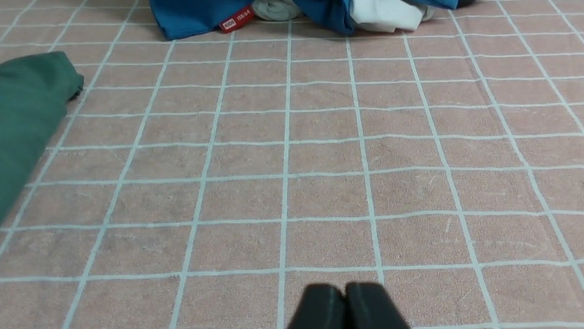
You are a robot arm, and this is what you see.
How far from the surface at (174, 311) is the surface at (23, 189) (cm)? Round it. Format: JSON Answer: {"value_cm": 14}
What is the Euclidean distance between the surface at (262, 247) and the surface at (305, 318) (cm)? Round it. Format: JSON Answer: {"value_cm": 26}
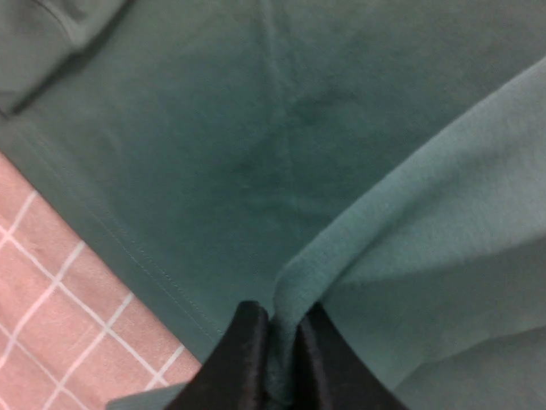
How far from the surface at (221, 384) is the surface at (270, 58) (cm)? Round it. Format: JSON Answer: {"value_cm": 18}
What is the Euclidean distance between the surface at (318, 78) and the surface at (16, 136) (cm)? Round it. Format: JSON Answer: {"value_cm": 17}
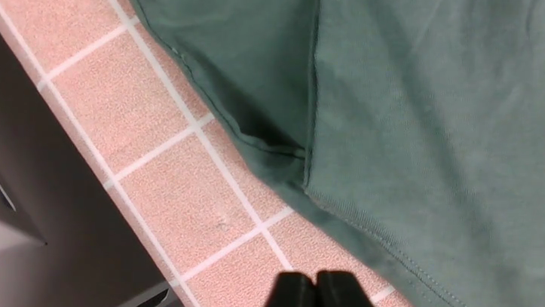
How far from the surface at (336, 195) is the surface at (56, 284) (cm)? Round it. Format: JSON Answer: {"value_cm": 30}
What is the Euclidean distance between the surface at (302, 70) and the surface at (218, 157) (cm)? Round it. Format: JSON Answer: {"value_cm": 5}
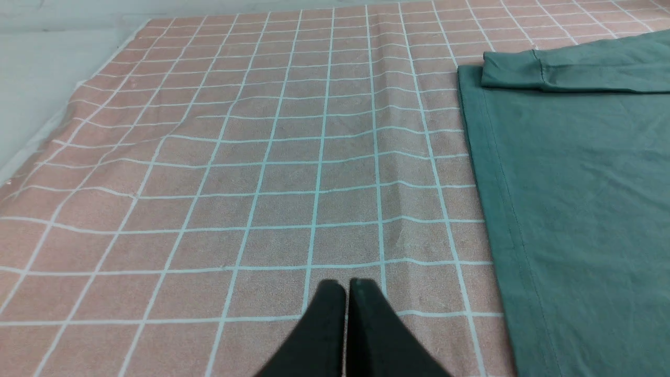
How far from the surface at (592, 174) is the surface at (17, 183) (cm)? Round it. Format: JSON Answer: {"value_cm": 46}
What is the Euclidean distance between the surface at (655, 326) and the surface at (506, 57) (cm)? Round it. Format: JSON Answer: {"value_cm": 33}
